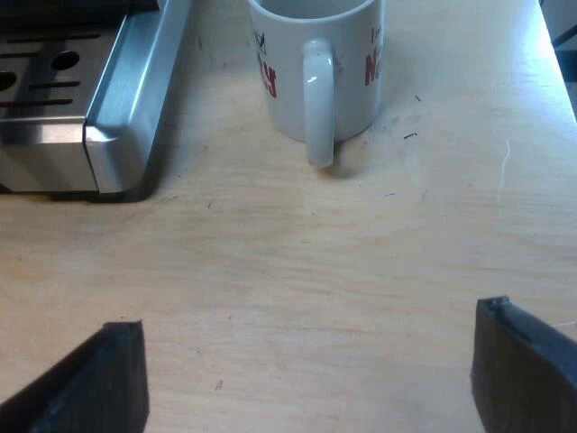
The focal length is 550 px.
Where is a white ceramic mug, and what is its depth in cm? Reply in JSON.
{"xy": [315, 68], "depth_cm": 29.6}
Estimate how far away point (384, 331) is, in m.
0.29
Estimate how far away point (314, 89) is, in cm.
29.6
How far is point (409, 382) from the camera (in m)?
0.27
